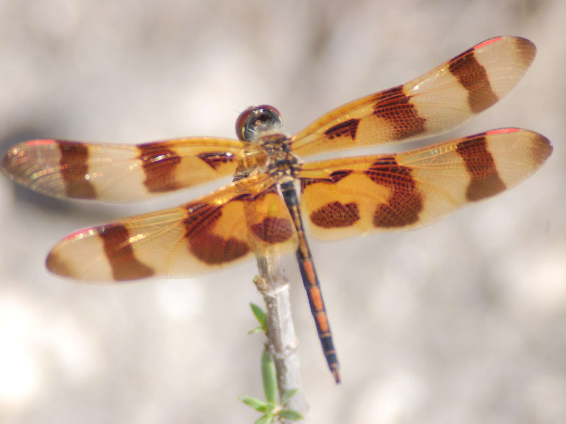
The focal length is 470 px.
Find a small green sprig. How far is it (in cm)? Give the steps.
Pixel: (270, 384)
Edges: (254, 304), (275, 419)
Size in pixels = √((275 - 254)² + (419 - 304)²) = 117 px
Real size ≈ 1.4 cm
Depth = focal length × real size / size in pixels = 470 × 1.4 / 117 = 5.6 cm
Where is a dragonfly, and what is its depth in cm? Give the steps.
Pixel: (290, 182)
Edges: (47, 256), (541, 136)
Size in pixels = √((541 - 47)² + (256 - 136)²) = 508 px
Real size ≈ 6.9 cm
Depth = focal length × real size / size in pixels = 470 × 6.9 / 508 = 6.4 cm
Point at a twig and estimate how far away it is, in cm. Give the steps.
Pixel: (281, 329)
Edges: (267, 257), (298, 422)
Size in pixels = √((298 - 267)² + (422 - 257)²) = 168 px
Real size ≈ 1.9 cm
Depth = focal length × real size / size in pixels = 470 × 1.9 / 168 = 5.3 cm
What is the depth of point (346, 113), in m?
0.067
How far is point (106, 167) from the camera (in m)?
0.064
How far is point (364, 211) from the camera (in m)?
0.065
